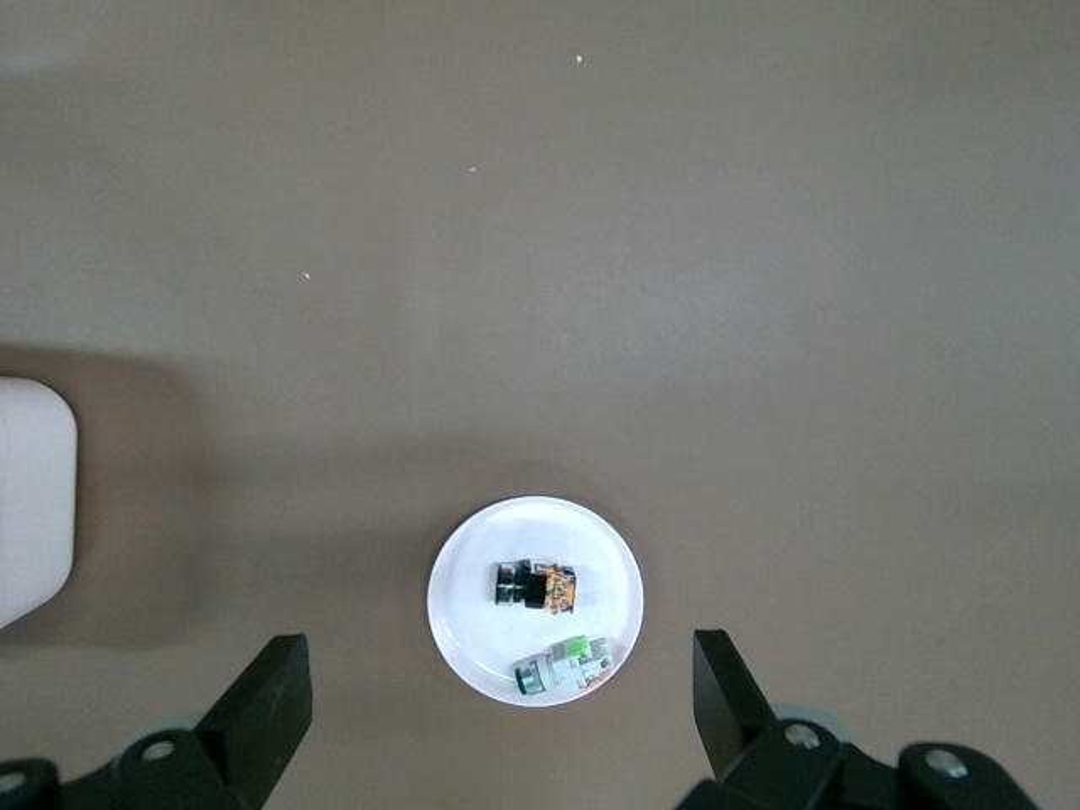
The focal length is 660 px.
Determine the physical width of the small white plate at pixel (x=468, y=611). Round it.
Best guess: 19cm.
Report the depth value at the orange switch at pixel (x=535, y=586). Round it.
Approximately 54cm.
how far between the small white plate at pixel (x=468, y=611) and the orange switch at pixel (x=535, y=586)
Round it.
It comes to 7cm.
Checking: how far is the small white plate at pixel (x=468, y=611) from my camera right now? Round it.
Its depth is about 57cm.
